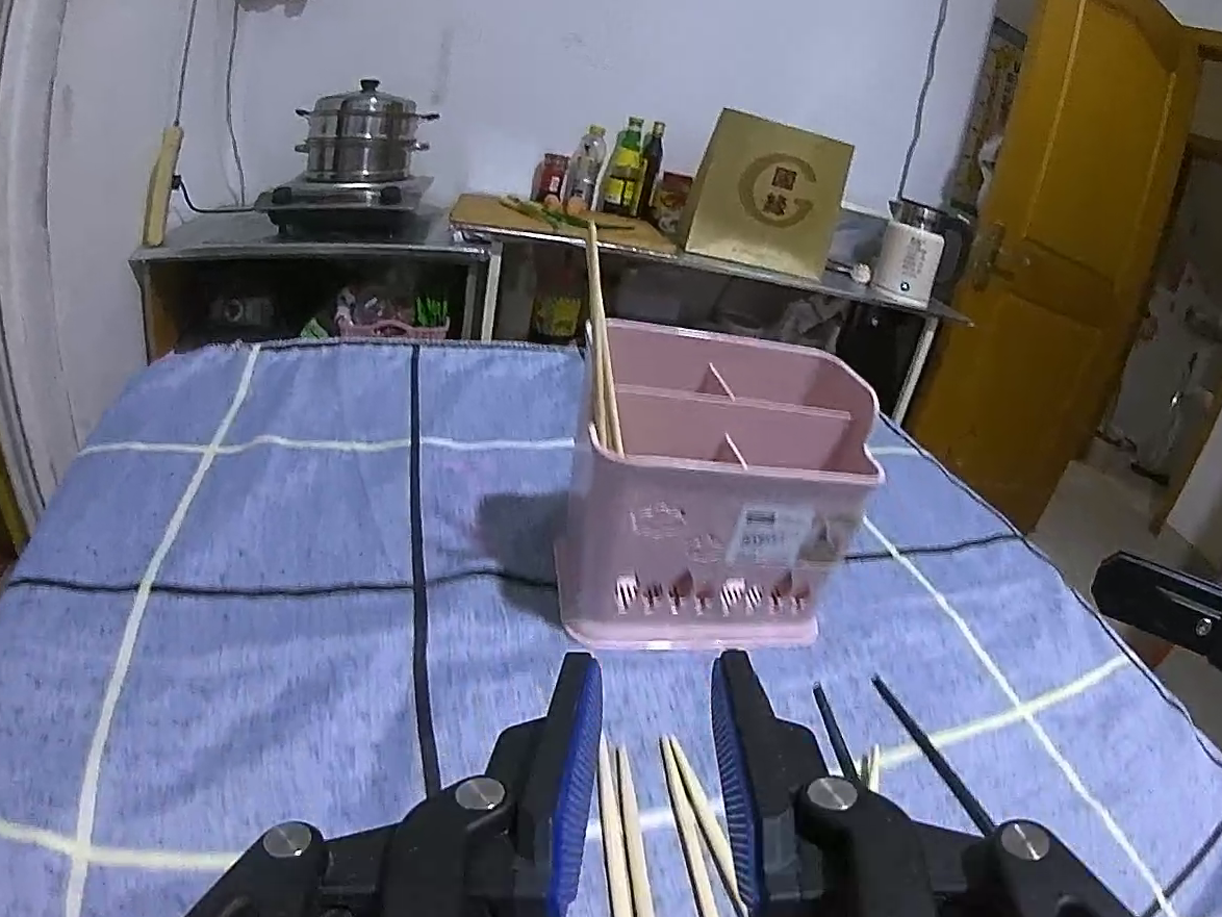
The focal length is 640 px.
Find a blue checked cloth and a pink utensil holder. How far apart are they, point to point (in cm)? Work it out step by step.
Blue checked cloth: pixel (253, 568), depth ≈ 30.1 cm
Pink utensil holder: pixel (720, 495), depth ≈ 28.8 cm
Gap across the image ≈ 25.5 cm
Depth gap = 30.1 − 28.8 = 1.3 cm
Total distance = √(gap across the image² + depth gap²) = √(25.5² + 1.3²) = 25.5 cm
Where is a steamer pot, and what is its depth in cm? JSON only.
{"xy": [365, 131], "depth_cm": 100.4}
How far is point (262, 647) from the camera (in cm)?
25.8
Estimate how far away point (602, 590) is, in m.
0.311
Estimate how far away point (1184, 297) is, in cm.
274.2
